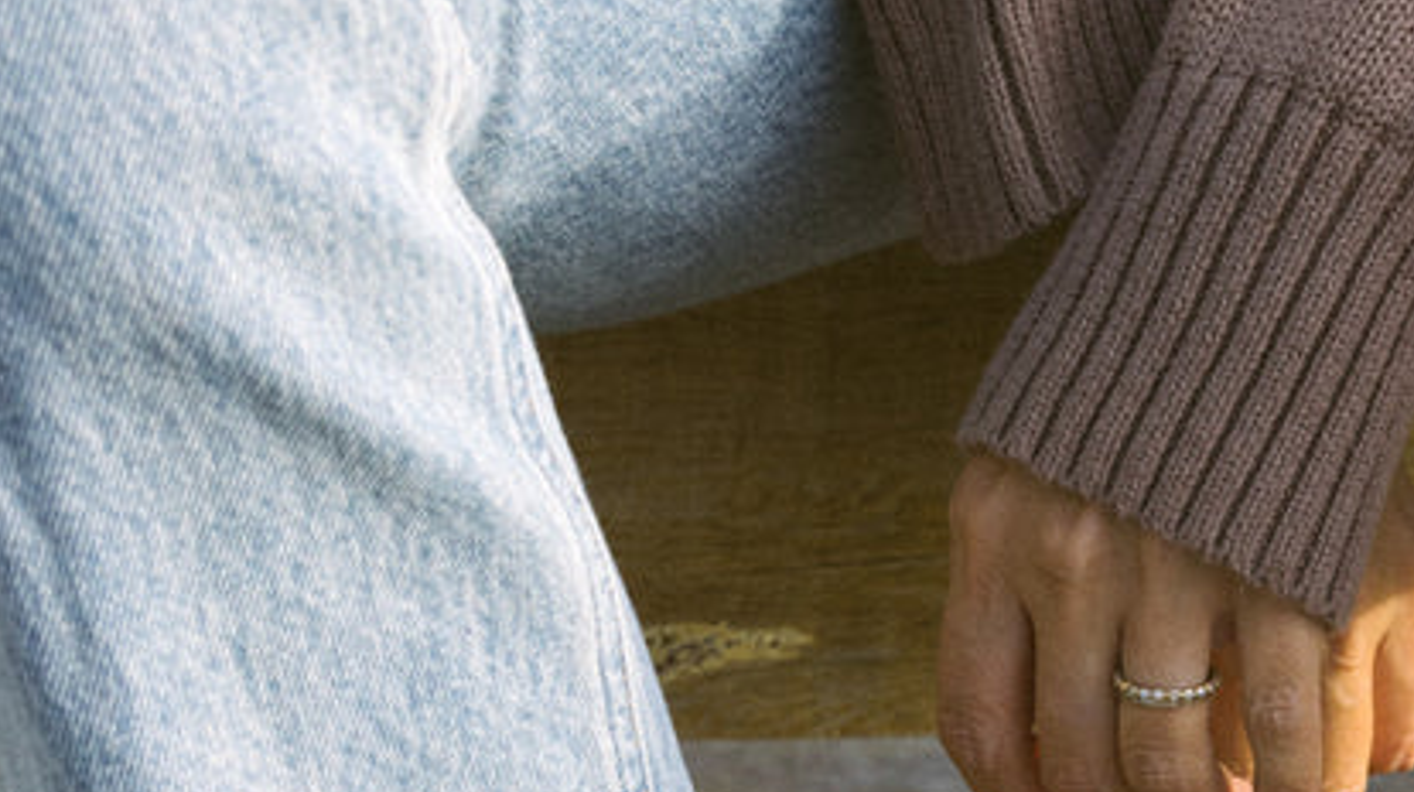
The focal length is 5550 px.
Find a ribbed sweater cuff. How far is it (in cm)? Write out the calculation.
Location: (1241, 329)
Opposite edges: (1152, 527), (1340, 110)
Apparent size = √((1340 - 1152)² + (527 - 110)²) = 457 px
Actual size ≈ 8.6 cm
Distance = focal length × actual size / apparent size = 5550 × 8.6 / 457 = 104.4 cm
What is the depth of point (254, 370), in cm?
94.7
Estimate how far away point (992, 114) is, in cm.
108.0
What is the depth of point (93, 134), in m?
0.935
